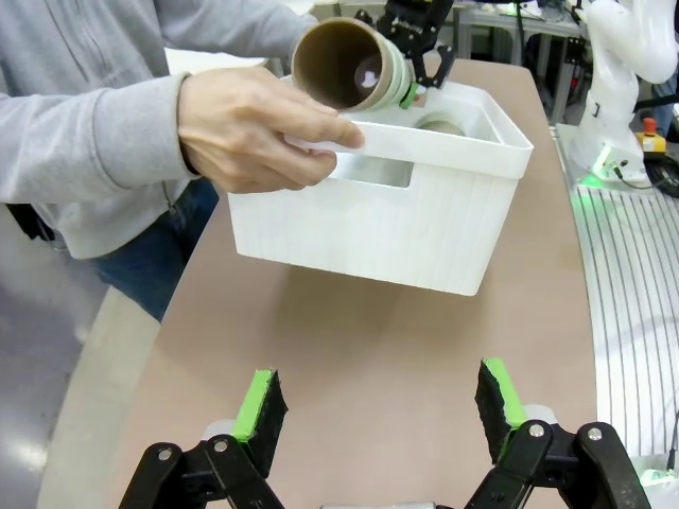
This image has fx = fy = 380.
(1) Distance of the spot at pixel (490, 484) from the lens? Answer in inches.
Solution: 2.8 inches
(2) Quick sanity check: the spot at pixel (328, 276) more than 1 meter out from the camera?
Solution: no
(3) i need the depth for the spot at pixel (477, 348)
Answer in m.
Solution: 0.450 meters
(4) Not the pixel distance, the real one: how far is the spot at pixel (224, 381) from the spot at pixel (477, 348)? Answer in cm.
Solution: 32.5 centimeters
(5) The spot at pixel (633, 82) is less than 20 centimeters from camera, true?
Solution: no
